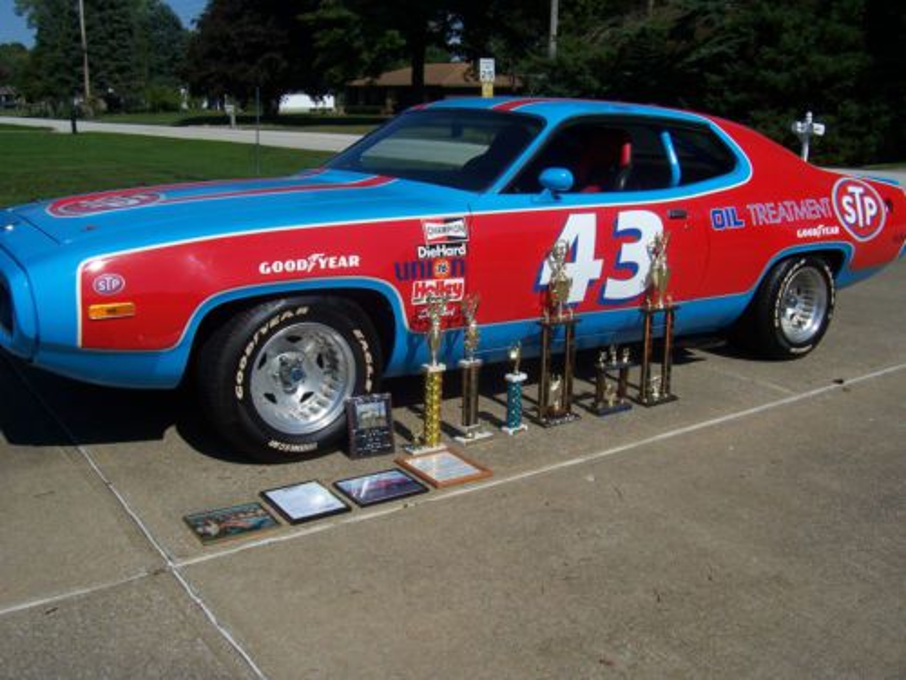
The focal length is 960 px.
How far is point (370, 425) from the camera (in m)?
4.297
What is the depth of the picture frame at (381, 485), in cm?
398.7
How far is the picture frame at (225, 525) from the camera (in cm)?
360.4
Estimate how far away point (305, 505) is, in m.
3.812
